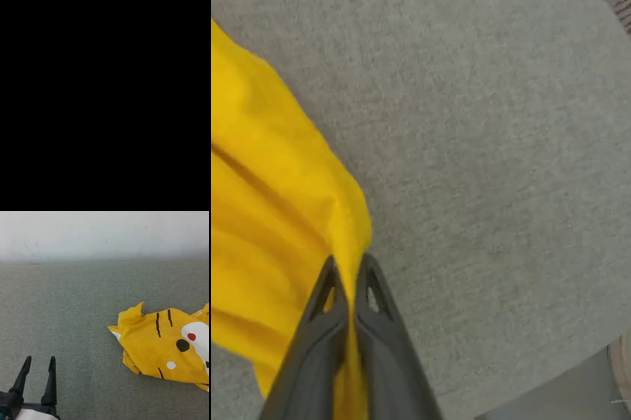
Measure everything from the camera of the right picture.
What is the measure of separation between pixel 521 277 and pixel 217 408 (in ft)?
0.432

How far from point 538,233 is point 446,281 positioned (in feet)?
0.164

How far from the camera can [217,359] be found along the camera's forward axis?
11.7cm

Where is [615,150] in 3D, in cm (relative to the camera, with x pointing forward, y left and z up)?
(20.0, -9.4, 2.9)

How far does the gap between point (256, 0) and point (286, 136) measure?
0.238ft

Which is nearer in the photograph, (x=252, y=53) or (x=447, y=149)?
(x=252, y=53)

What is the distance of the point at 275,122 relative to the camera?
118 millimetres

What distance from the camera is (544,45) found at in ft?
0.637

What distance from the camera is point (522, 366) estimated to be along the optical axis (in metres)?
0.166

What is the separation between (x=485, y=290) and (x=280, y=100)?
0.368 feet

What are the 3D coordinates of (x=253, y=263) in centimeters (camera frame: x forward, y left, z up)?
(11.2, 5.4, -1.8)

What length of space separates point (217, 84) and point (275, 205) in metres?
0.045

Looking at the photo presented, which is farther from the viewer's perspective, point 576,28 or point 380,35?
point 576,28

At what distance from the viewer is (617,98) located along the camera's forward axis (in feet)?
0.673

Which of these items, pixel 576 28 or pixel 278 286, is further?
pixel 576 28

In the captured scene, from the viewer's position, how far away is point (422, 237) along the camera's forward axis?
154 mm

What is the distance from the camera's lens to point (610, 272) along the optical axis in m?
0.190

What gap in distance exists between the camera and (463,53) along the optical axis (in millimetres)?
175

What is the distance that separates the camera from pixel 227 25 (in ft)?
0.448

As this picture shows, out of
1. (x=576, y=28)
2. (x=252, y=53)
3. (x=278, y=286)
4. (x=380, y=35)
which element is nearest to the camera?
(x=278, y=286)

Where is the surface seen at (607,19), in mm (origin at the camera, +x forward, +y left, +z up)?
(220, -100, 103)

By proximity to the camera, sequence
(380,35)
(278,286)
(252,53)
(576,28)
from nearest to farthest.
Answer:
(278,286) → (252,53) → (380,35) → (576,28)
